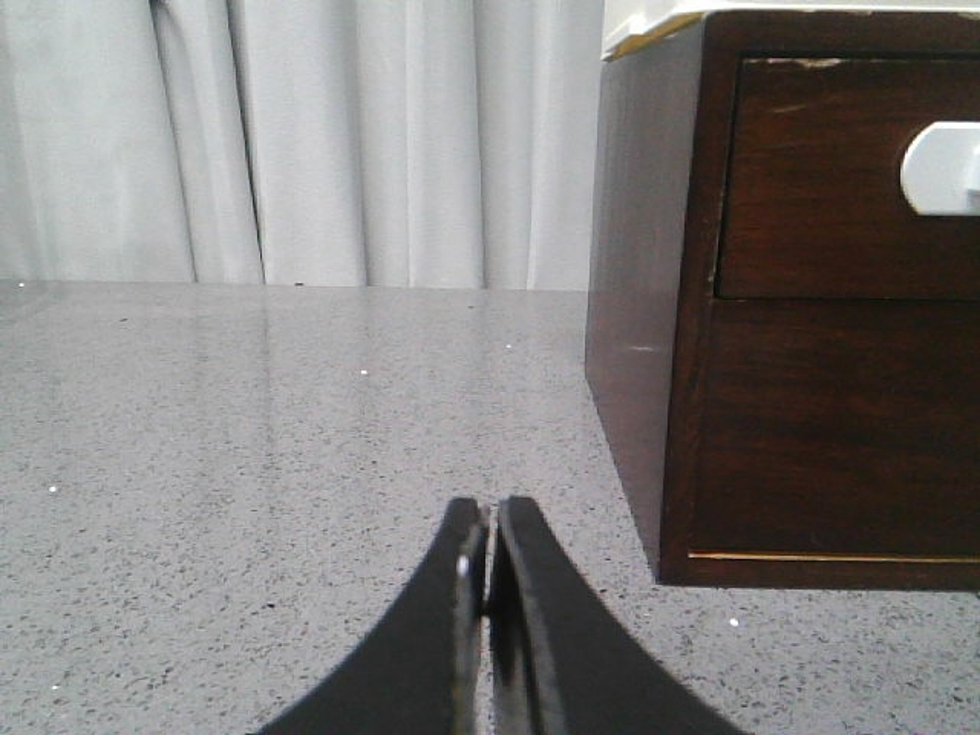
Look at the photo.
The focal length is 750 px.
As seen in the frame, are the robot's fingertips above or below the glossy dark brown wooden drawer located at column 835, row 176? In the frame, the robot's fingertips are below the glossy dark brown wooden drawer located at column 835, row 176.
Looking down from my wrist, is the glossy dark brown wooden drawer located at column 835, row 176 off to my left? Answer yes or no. No
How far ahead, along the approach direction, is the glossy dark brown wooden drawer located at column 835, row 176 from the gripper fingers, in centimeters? Around 15.7 centimeters forward.
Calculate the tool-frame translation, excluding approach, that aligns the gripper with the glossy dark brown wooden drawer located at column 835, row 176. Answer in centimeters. It's 11.7 centimeters right and 3.3 centimeters up.
